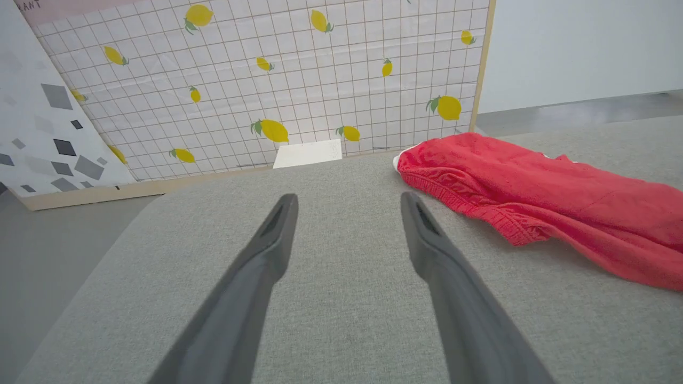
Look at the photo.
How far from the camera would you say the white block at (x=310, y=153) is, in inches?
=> 33.3 in
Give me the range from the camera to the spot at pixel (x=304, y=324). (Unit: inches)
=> 7.9 in
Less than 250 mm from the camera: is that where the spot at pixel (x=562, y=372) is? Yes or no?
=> yes
